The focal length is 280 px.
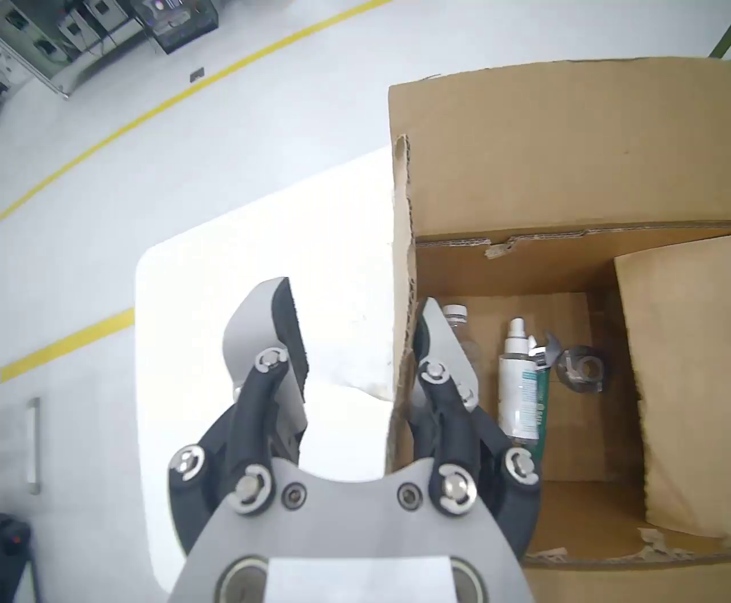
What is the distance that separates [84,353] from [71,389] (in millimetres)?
180

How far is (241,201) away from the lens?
4.285ft

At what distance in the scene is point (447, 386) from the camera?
8.6 centimetres

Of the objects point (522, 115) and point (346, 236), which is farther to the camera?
point (346, 236)

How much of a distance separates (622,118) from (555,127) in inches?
1.93

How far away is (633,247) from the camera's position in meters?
0.205

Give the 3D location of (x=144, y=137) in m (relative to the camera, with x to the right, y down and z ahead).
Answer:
(-1.333, -1.041, 1.624)

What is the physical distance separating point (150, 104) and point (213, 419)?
2.318m

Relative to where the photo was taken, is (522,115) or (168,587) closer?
(522,115)

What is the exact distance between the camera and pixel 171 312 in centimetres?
48.2

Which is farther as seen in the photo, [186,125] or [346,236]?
[186,125]

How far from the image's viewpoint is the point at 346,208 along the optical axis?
452 mm

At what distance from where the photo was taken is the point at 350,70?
4.545ft

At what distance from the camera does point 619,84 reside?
0.182 m

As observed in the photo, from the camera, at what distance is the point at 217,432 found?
0.077 metres

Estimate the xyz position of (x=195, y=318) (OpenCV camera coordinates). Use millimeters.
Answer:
(-278, 26, 465)

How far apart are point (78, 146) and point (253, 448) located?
9.490 ft

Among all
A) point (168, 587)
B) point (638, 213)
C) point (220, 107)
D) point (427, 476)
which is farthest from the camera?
point (220, 107)

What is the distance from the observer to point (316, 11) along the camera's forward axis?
1.596m

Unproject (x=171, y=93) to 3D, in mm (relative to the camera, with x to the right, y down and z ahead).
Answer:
(-1225, -1384, 1693)

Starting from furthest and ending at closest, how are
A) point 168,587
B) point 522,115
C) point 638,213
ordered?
point 168,587, point 522,115, point 638,213

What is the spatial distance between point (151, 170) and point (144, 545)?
6.052 ft

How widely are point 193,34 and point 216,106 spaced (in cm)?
90.3
